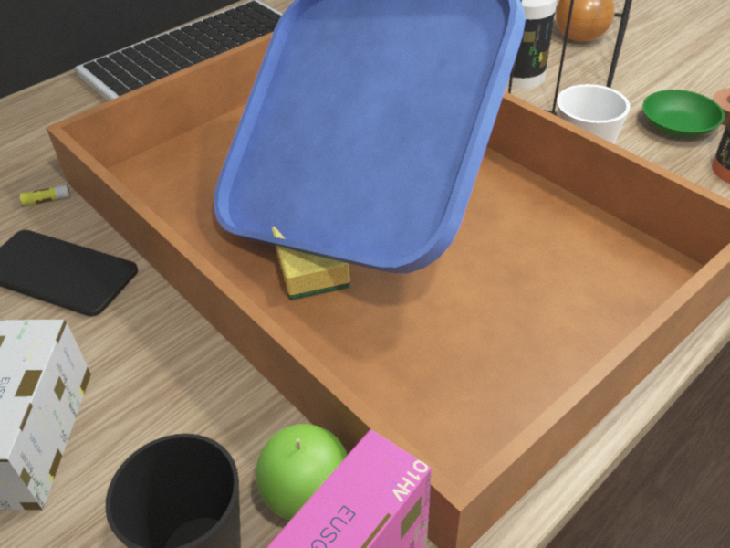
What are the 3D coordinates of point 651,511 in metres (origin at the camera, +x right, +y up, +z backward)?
(0.531, -0.439, -1.364)

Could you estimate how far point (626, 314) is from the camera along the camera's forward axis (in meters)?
0.67

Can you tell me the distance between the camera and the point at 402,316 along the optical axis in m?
0.68

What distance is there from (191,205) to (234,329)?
22.1 cm

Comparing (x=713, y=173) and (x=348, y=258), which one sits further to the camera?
(x=713, y=173)

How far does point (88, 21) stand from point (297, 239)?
54.1 cm

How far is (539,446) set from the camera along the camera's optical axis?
1.665 feet

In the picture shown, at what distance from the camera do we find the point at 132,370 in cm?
64.4

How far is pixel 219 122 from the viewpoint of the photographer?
0.91 m

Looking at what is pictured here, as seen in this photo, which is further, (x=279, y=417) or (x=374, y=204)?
(x=374, y=204)

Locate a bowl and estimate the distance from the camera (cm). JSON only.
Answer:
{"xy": [683, 112], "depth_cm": 89.4}

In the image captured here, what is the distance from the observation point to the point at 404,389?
24.27 inches

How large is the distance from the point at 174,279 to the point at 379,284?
7.64 inches

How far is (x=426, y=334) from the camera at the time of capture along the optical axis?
65.8cm

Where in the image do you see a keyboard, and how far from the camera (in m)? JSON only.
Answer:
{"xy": [177, 49], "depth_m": 1.021}

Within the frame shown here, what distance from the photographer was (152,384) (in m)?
0.63

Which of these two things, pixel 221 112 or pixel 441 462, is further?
pixel 221 112

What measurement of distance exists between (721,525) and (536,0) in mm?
1014

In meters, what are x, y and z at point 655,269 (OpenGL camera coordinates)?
(0.279, 0.004, -0.707)
